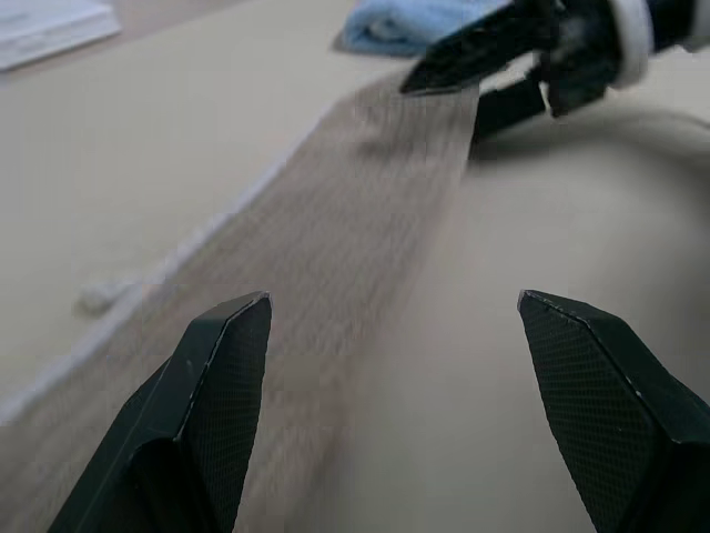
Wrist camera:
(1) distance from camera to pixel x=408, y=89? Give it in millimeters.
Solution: Around 252 millimeters.
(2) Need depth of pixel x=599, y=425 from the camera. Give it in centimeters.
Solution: It's about 7.0 centimeters away.
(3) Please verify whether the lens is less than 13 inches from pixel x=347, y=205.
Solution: yep
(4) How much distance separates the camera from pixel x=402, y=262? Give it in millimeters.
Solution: 196 millimeters or so.
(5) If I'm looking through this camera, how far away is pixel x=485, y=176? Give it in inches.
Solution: It's roughly 9.5 inches from the lens.
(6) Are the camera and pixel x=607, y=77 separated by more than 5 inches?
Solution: yep
